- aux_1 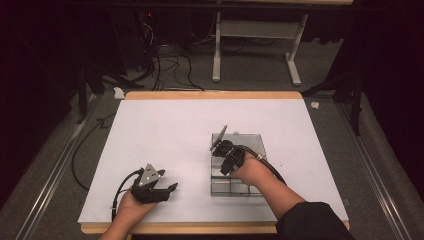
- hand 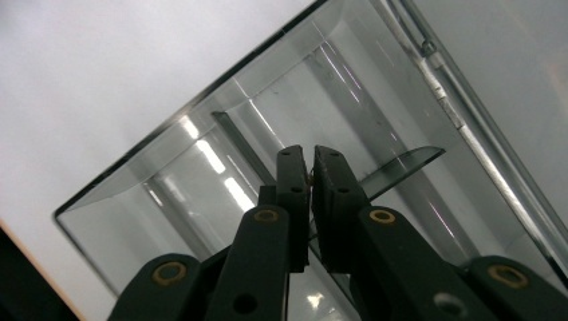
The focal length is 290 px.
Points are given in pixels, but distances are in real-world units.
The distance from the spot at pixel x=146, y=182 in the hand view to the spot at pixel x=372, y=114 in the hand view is 11 centimetres.
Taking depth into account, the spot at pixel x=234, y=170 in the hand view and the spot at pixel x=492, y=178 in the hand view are 10 centimetres apart.
